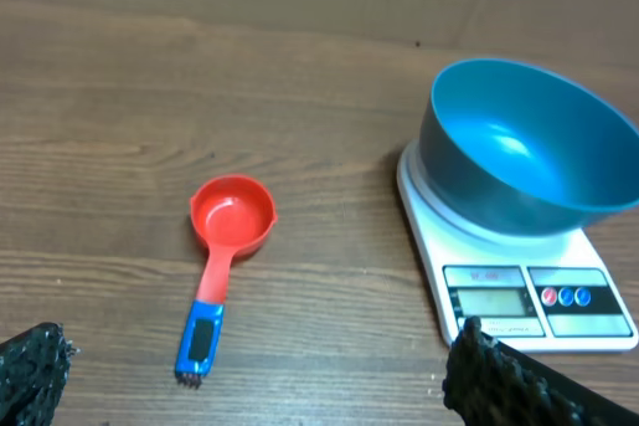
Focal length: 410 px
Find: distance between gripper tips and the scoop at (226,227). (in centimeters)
23.2

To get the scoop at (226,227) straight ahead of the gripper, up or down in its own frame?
down

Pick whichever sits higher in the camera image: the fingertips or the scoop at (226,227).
the scoop at (226,227)

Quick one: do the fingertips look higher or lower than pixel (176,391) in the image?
higher

